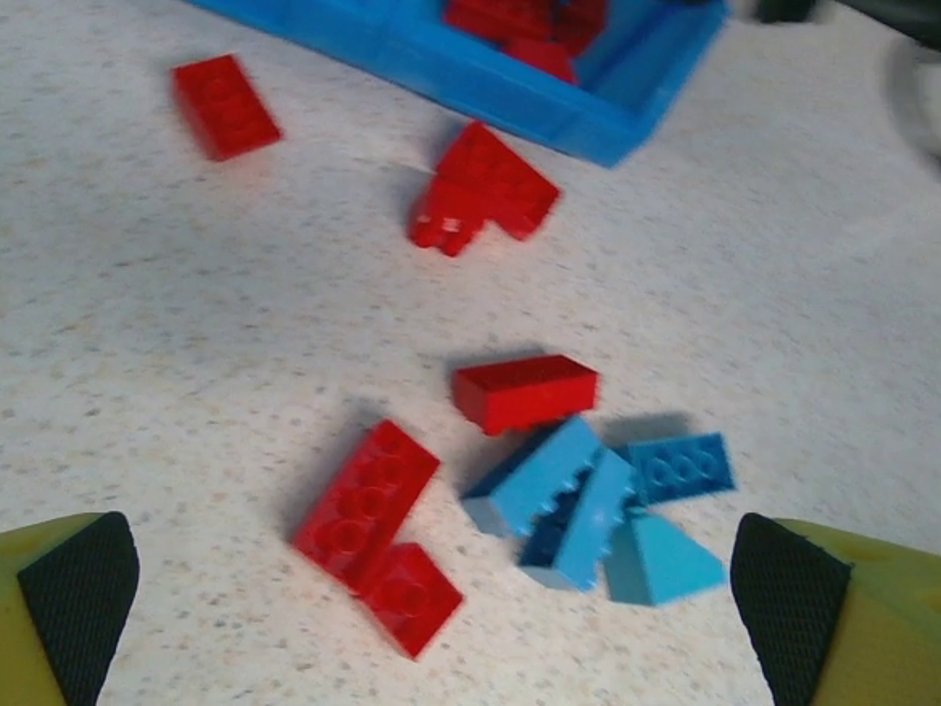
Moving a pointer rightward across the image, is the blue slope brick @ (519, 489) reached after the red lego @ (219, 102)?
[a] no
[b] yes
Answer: b
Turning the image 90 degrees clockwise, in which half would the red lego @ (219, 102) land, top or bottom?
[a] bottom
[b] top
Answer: b
